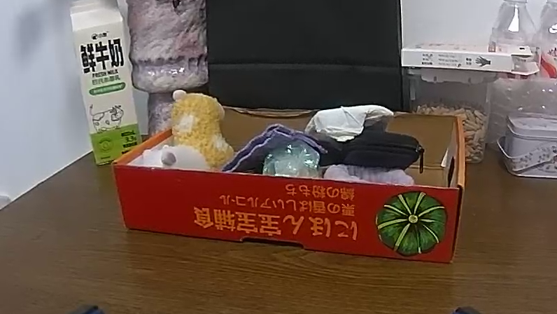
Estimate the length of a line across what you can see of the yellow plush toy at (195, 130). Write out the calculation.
Real span ≈ 5.3 cm
Edges: (173, 136), (219, 124)
Apparent span = √((219 - 173)² + (136 - 124)²) = 48 px
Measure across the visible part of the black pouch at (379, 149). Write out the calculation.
Real span ≈ 7.4 cm
Edges: (345, 146), (423, 153)
Apparent span = √((423 - 345)² + (153 - 146)²) = 78 px
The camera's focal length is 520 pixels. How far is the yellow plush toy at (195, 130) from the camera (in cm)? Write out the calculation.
Distance from the camera = focal length × real span / apparent span = 520 × 5.3 / 48 = 57.4 cm
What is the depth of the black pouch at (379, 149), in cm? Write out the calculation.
Distance from the camera = focal length × real span / apparent span = 520 × 7.4 / 78 = 49.3 cm
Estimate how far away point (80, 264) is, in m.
0.460
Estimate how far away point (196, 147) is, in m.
0.555
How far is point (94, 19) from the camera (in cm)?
65.8
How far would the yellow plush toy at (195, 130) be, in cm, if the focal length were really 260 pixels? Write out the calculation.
Distance from the camera = focal length × real span / apparent span = 260 × 5.3 / 48 = 28.7 cm
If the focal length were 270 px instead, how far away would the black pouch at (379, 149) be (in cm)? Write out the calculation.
Distance from the camera = focal length × real span / apparent span = 270 × 7.4 / 78 = 25.6 cm
